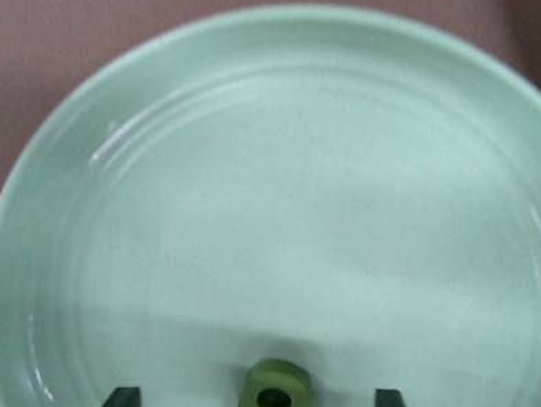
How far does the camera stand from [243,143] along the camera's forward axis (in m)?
0.17

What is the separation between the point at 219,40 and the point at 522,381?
0.14 metres

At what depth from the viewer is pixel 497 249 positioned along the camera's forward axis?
0.16 m

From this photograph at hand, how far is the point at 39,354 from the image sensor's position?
17.7cm

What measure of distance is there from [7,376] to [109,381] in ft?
0.11

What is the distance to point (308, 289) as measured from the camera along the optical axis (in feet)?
0.57

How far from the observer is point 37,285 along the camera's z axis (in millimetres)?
172

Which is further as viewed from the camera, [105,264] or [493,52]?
[105,264]

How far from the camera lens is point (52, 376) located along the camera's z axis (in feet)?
0.59

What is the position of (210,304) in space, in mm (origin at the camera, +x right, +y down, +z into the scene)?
(-20, 34, 179)

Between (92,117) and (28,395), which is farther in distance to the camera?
(28,395)

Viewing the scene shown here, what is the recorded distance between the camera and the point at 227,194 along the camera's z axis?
0.17 m

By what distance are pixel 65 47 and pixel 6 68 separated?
0.02m

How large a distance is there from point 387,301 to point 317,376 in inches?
1.42

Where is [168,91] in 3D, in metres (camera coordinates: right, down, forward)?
(-0.030, -0.032, 0.158)

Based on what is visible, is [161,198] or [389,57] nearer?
[389,57]

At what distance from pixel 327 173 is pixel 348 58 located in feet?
0.12

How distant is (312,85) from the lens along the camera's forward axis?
0.16 m

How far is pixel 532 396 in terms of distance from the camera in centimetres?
17.0

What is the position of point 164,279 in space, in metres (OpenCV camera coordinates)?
(-0.036, 0.026, 0.179)

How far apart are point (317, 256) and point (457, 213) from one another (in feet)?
0.15
